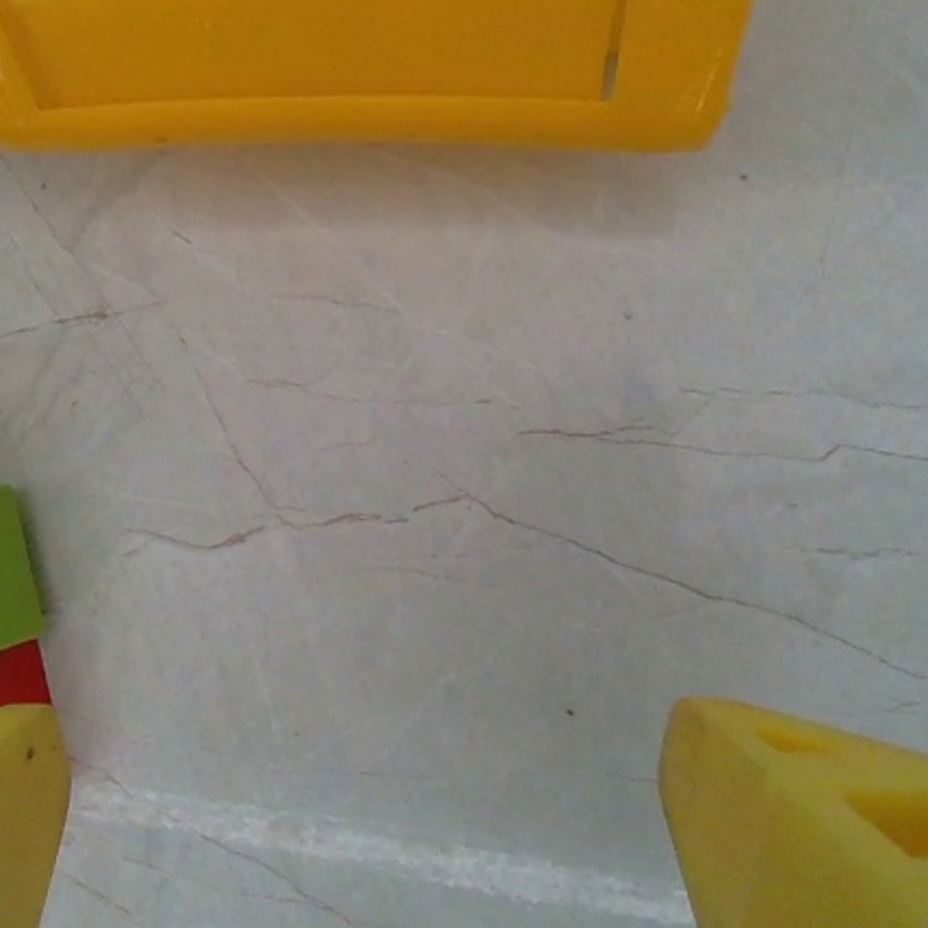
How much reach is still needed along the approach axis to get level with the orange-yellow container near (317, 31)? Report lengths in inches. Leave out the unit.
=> 2.5
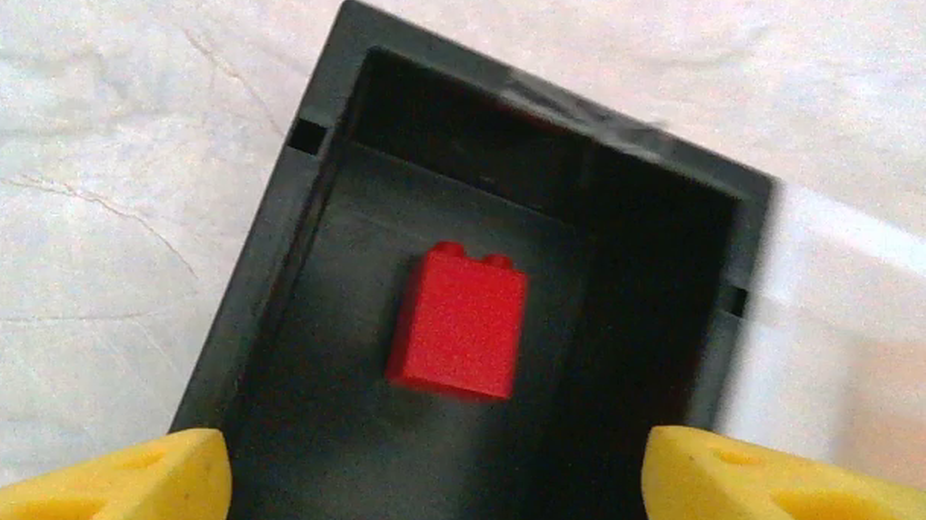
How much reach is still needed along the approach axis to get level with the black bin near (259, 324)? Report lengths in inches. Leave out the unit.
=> 1.6
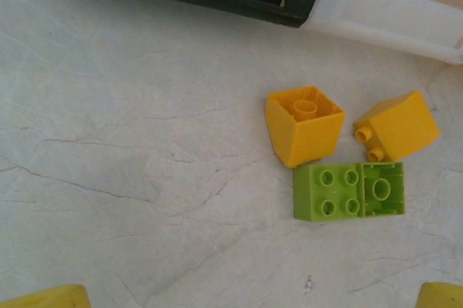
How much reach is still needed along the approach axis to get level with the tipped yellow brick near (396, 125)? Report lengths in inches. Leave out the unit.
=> 4.7
